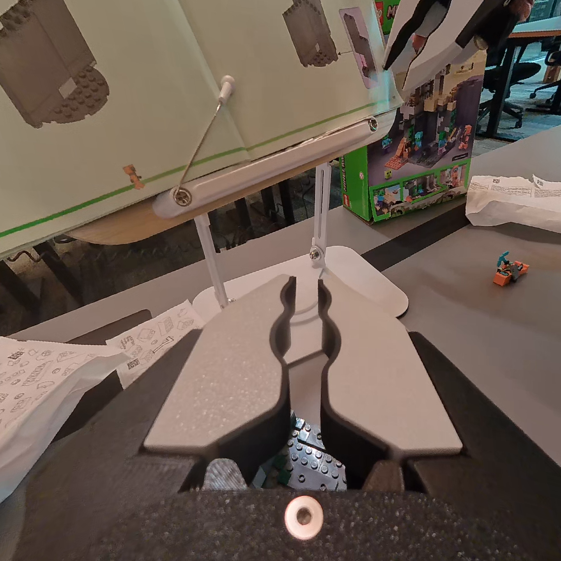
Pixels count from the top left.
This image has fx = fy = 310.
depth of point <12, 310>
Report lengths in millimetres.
1790 millimetres.
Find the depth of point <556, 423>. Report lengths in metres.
0.210 metres.
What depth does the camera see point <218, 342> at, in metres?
0.090 metres.
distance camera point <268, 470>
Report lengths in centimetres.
21.9 centimetres.
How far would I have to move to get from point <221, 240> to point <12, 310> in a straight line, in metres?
1.141 metres.
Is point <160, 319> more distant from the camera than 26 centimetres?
Yep.
